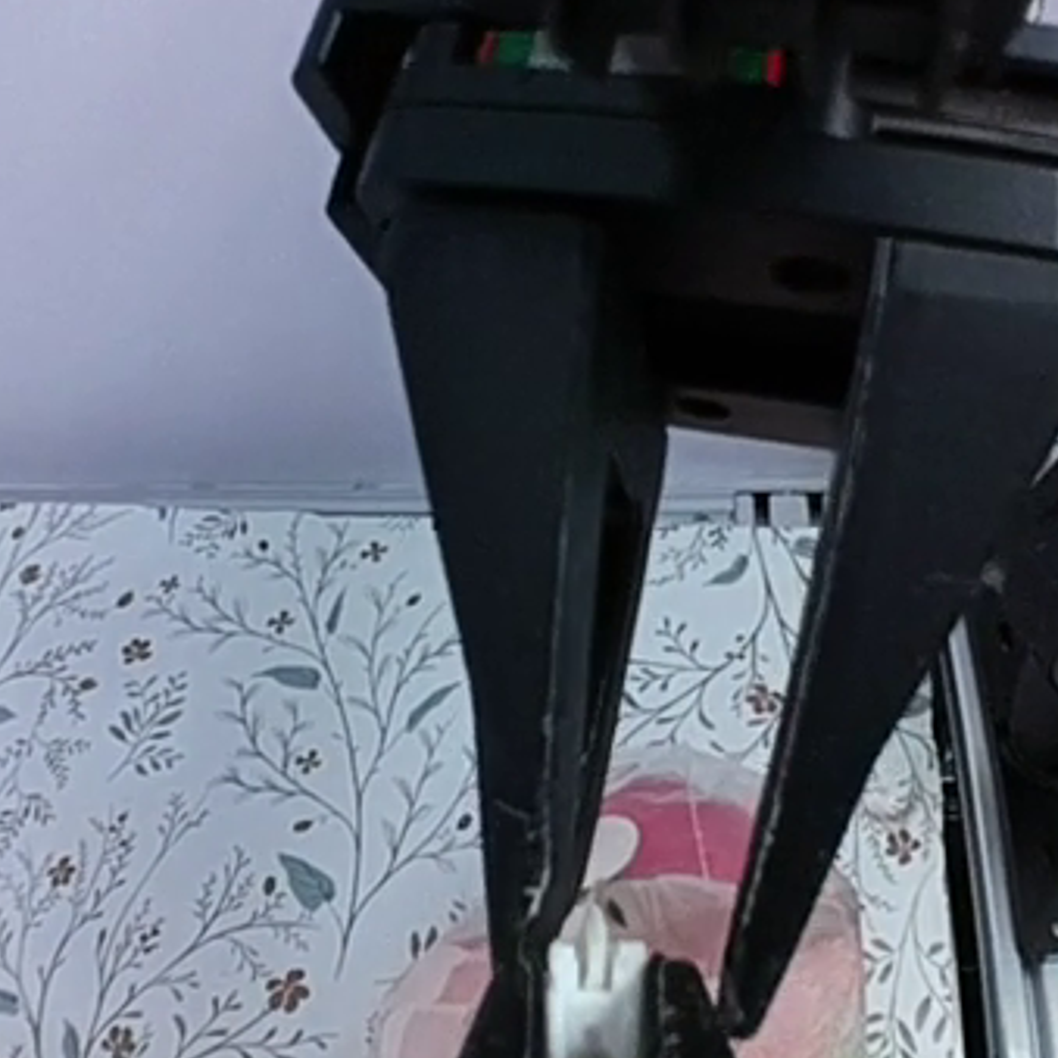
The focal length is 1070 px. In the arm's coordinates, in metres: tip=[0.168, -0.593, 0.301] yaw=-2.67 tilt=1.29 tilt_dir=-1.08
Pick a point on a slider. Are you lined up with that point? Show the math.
Slider: at (607, 1018)
Going straight down, the gripper lands at: (593, 1005)
Gap right in the image ≈ 0.002 m
Gap up in the image ≈ -0.003 m
Image right, in the arm's axes = (cos(yaw), sin(yaw)) = (cos(-2.67), sin(-2.67)) = (-0.891, -0.454)
Image up, in the arm's axes = (-sin(yaw), cos(yaw)) = (0.454, -0.891)
Move = gap right × image right + gap up × image up = 0.002 × (-0.891, -0.454) + (-0.003) × (0.454, -0.891) = (-0.003, 0.002) m
Target = tip + move = (0.168, -0.593) + (-0.003, 0.002) = (0.165, -0.591) m
Distance to move = √((-0.003)² + 0.002²) = 0.004 m
Lined up (within 0.02 m)? 0.004 < 0.02, so yes
